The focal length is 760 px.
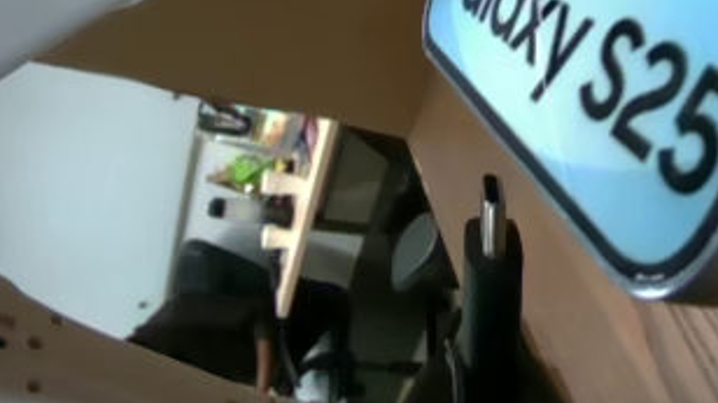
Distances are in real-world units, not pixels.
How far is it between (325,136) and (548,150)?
206.6cm

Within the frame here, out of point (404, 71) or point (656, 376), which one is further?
point (404, 71)

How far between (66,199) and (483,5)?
2751 millimetres

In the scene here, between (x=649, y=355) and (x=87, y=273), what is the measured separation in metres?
2.640

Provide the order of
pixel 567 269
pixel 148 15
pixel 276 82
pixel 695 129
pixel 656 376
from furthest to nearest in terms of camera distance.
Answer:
pixel 276 82 > pixel 148 15 > pixel 567 269 > pixel 656 376 > pixel 695 129

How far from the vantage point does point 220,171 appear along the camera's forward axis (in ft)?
8.418

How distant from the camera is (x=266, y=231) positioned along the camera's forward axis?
8.234 feet

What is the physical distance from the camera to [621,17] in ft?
0.193

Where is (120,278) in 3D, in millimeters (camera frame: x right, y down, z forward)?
(-807, 254, 2842)

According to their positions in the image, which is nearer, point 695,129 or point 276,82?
point 695,129

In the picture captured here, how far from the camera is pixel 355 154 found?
2.711 metres

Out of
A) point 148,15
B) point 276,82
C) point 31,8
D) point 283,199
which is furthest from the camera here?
point 283,199

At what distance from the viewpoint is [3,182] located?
8.563 ft

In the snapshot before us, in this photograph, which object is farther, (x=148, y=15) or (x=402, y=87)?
(x=402, y=87)

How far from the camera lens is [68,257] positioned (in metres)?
2.772

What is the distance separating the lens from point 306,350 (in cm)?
257.0

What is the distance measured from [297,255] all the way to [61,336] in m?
2.005

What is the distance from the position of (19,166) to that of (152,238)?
47.6 centimetres

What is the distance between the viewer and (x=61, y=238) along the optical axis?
2737 millimetres

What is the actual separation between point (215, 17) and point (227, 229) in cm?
185.3

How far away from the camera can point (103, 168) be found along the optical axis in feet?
8.654

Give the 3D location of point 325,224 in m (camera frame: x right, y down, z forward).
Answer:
(-0.110, 0.079, 2.854)

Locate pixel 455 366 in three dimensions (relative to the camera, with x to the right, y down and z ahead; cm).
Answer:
(1.1, 1.9, 8.8)
